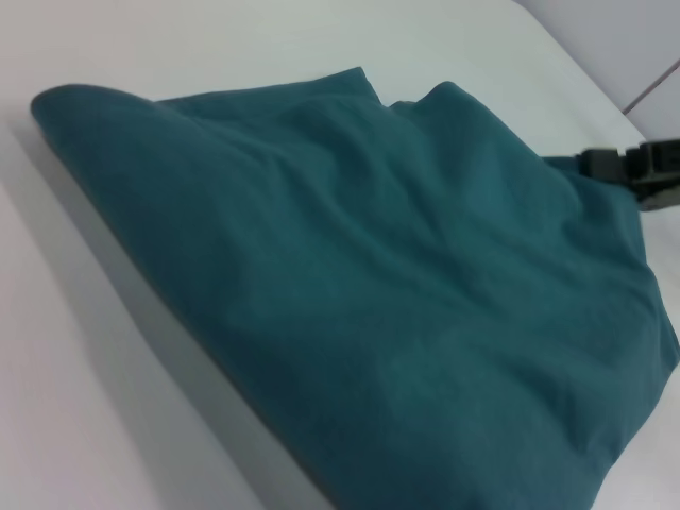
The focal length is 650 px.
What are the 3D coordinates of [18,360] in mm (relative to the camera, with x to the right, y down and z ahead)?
(-89, 29, 185)

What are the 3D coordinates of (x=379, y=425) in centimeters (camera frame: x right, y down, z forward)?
(1.4, 5.1, 19.9)

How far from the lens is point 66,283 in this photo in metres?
0.209

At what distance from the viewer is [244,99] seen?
0.316 meters

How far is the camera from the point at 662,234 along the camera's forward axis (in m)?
0.581

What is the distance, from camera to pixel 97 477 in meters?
0.178

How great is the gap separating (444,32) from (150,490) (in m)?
0.495

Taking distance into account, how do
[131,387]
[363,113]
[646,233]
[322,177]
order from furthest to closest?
[646,233] → [363,113] → [322,177] → [131,387]

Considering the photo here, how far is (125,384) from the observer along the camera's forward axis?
0.199 metres

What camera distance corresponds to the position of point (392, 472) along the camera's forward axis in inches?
7.67

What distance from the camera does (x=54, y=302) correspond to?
20.2 centimetres

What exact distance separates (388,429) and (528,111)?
1.464ft

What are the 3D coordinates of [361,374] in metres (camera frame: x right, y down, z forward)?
(0.009, 0.037, 0.207)

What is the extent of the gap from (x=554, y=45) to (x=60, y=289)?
710 mm

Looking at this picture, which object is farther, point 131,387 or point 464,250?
point 464,250

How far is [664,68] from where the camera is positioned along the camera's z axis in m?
0.734

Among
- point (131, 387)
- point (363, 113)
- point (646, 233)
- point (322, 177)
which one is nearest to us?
point (131, 387)

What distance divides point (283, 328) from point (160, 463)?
5.4 centimetres

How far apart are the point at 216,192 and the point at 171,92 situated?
0.103m

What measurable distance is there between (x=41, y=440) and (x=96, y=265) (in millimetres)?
64

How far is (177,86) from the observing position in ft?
1.007

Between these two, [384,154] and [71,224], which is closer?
[71,224]

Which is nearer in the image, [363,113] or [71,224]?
[71,224]
